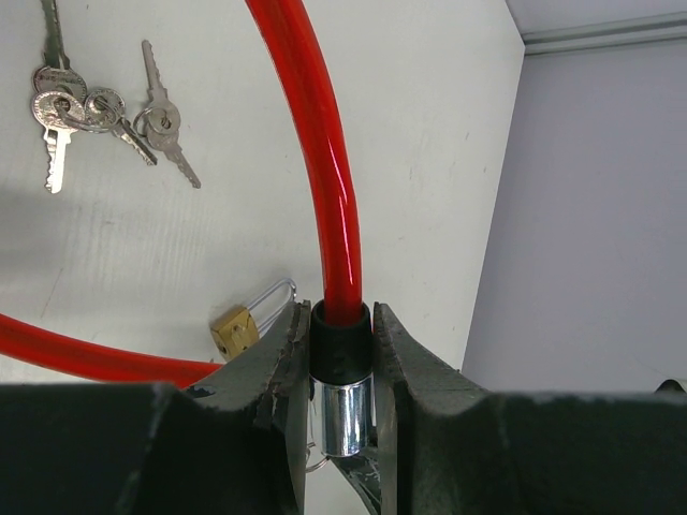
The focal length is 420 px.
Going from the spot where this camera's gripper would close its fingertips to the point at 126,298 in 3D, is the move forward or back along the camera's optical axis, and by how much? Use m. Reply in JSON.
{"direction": "forward", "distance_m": 0.072}

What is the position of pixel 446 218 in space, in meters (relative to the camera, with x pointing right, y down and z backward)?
(0.128, -0.055, -0.529)

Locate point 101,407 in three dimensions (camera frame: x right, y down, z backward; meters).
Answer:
(-0.019, 0.012, -0.033)

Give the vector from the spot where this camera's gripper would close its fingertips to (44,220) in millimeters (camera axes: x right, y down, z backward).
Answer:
(-133, -36, -36)

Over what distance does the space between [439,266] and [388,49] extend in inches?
10.54

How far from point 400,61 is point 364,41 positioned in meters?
0.060

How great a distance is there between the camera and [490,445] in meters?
0.033

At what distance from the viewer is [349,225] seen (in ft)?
0.389

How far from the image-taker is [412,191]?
1.472 ft

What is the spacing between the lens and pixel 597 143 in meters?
0.633

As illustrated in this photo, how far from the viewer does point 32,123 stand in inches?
6.93

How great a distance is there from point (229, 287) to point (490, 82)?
482 millimetres

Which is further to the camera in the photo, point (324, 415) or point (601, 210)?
point (601, 210)

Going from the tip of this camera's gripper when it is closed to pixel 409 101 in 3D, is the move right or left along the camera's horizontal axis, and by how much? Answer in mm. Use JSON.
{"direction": "right", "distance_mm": 65}

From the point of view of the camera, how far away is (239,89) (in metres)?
0.255

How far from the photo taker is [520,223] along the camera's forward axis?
0.684 metres

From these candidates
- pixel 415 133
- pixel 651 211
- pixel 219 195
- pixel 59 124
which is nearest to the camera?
pixel 59 124

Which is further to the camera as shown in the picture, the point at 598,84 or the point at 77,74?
the point at 598,84

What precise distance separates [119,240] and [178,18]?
4.72 inches

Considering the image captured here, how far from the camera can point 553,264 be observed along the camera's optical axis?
0.651 meters

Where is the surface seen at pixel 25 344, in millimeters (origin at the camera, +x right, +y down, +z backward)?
(-117, 31, -153)

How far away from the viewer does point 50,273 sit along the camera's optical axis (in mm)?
191

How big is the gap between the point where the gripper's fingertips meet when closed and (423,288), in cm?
37.2

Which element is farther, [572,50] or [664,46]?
[572,50]

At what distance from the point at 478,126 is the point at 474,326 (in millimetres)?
328

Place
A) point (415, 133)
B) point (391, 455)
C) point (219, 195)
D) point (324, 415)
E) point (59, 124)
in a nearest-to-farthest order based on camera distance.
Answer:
point (391, 455) < point (324, 415) < point (59, 124) < point (219, 195) < point (415, 133)

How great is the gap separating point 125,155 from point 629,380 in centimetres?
67.0
